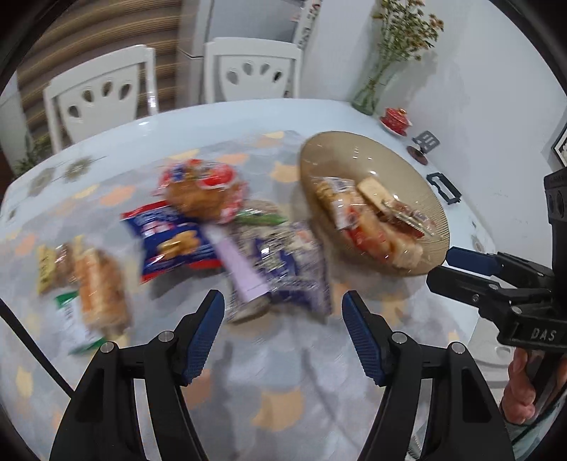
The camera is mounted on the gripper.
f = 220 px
Weighing the red lidded cup at <395, 118> against the spot at <108, 272> for camera distance, the nearer is the spot at <108, 272>.
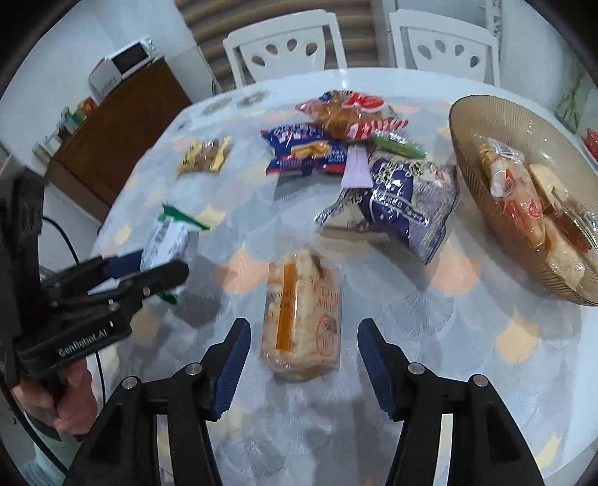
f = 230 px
Weighing the orange packet at <303, 314> against the spot at <270, 147> for camera distance, the nearer is the orange packet at <303, 314>.
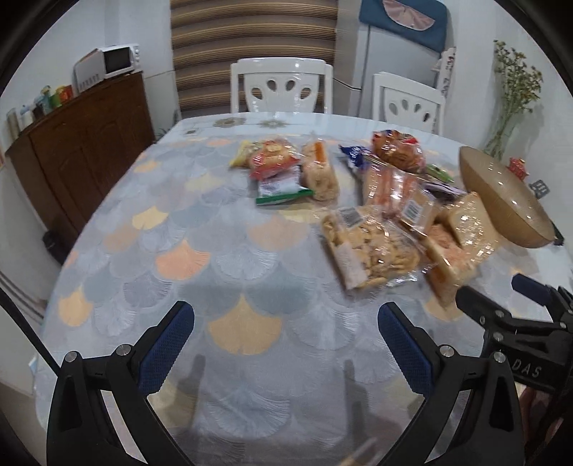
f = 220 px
Weighing the table at <221, 257> against the spot at <113, 174> for camera distance, the nearer is the table at <221, 257>.
